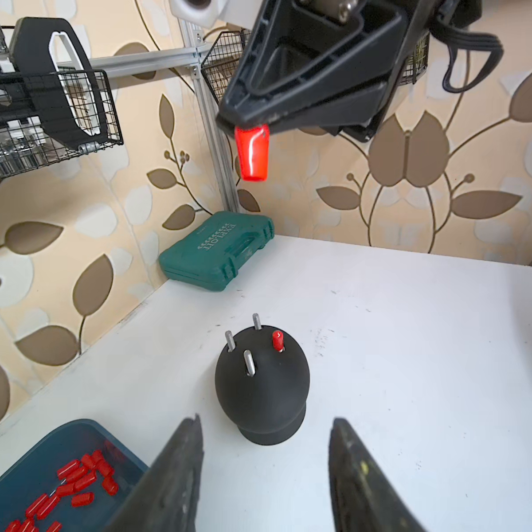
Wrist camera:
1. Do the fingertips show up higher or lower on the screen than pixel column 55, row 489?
higher
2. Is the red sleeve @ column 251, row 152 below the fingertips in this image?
no
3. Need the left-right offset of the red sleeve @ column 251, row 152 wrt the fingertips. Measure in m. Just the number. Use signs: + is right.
-0.006
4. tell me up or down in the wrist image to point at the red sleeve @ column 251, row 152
up
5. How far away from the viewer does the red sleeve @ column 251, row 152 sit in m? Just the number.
0.126
